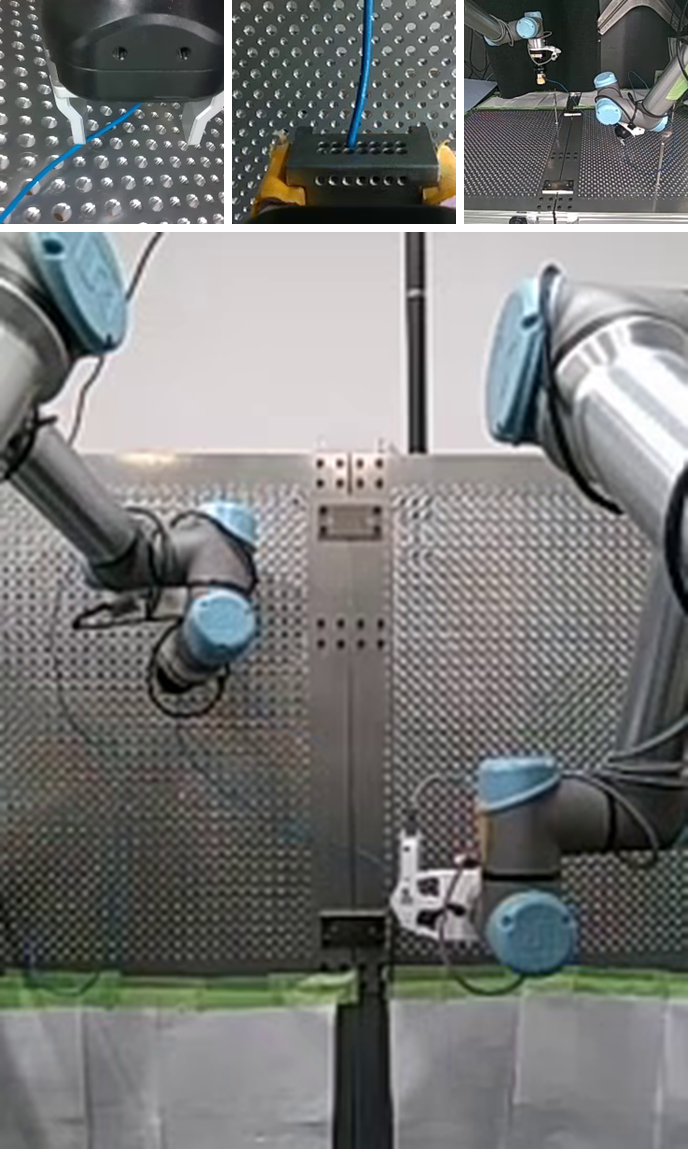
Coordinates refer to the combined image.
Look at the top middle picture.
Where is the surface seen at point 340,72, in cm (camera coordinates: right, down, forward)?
(-0.3, -3.5, 38.3)

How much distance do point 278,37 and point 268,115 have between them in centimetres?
7.7

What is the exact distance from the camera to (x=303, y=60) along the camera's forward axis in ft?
1.254

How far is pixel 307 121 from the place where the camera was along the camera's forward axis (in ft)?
1.336

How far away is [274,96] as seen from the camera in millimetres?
400

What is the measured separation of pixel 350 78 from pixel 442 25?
9.1 centimetres

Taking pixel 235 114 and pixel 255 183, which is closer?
pixel 235 114

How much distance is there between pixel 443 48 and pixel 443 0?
0.130ft

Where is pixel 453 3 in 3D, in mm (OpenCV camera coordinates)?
(89, -88, 346)

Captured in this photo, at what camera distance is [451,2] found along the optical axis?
34.6 centimetres

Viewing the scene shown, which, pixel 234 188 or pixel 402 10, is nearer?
pixel 402 10

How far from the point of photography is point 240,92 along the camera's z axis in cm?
40.3

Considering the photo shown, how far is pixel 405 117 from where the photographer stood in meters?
0.393

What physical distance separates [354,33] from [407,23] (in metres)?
0.046

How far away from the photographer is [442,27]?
13.99 inches

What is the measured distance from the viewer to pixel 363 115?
0.398 m

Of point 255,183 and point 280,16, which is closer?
point 280,16
